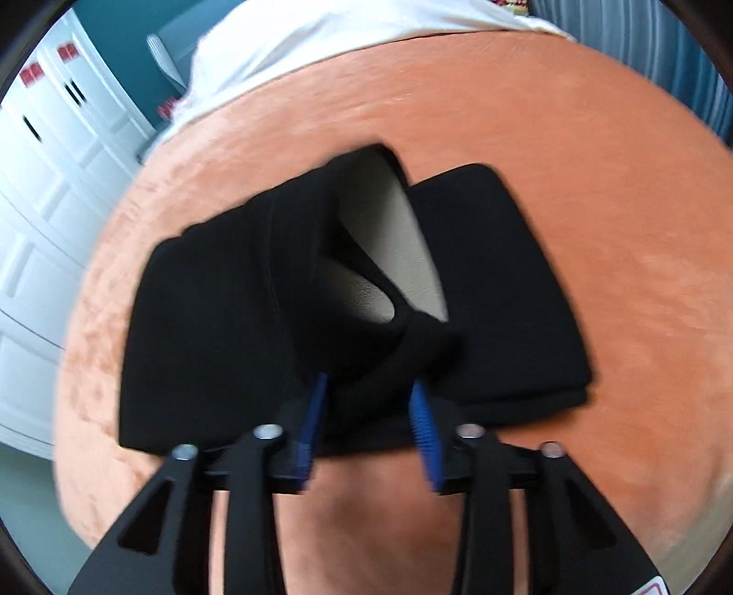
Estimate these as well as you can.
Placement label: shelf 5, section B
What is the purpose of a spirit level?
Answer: A spirit level is used to check whether a surface is perfectly horizontal or vertical.
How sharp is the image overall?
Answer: Somewhat blurry
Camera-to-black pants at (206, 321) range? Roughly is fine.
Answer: 173 millimeters
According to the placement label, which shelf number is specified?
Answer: The label specifies shelf 5.
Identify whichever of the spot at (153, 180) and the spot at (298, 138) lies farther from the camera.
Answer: the spot at (153, 180)
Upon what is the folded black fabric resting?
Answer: The folded black fabric is resting on a wide, soft-looking orange surface.
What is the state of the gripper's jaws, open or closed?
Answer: Open
